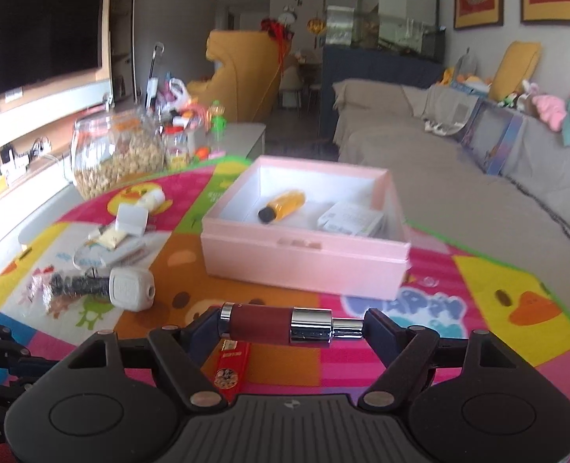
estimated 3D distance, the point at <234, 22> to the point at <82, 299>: 6.21 meters.
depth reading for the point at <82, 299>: 0.27 meters.
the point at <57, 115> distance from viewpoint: 1.72 meters.
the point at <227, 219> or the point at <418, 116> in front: The point at <227, 219>.
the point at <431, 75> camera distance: 1.88 meters.
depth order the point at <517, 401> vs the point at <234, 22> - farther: The point at <234, 22>.
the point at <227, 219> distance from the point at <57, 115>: 2.45 meters.
